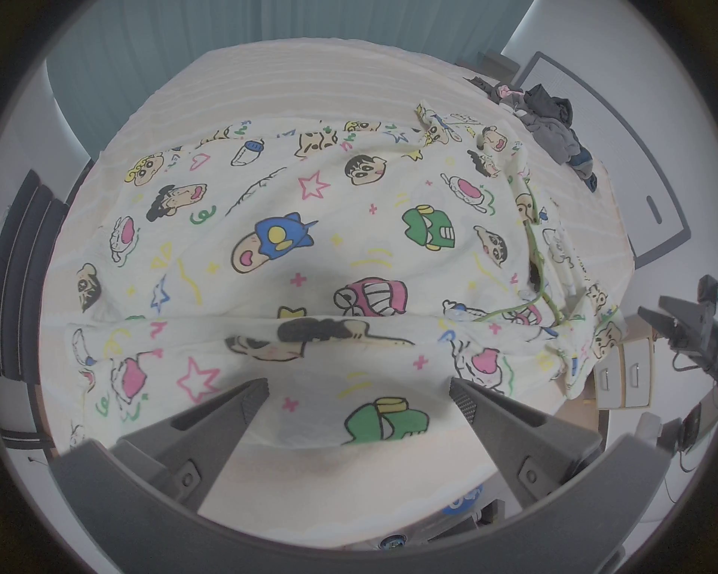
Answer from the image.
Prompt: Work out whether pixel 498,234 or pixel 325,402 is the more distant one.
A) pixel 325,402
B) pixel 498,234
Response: B

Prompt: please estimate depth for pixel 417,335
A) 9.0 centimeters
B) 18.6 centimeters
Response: A

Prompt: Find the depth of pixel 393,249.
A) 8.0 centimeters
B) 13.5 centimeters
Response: B

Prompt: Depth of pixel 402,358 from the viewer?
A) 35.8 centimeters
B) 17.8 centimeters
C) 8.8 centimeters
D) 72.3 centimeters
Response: C

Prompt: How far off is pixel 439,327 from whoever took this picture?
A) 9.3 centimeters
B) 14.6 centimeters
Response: A

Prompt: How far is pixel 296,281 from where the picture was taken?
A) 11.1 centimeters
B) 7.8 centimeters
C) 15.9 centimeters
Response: A

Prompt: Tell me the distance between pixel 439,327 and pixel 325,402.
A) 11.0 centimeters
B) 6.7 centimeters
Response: B

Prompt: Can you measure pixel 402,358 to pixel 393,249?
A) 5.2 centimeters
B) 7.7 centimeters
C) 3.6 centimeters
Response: B

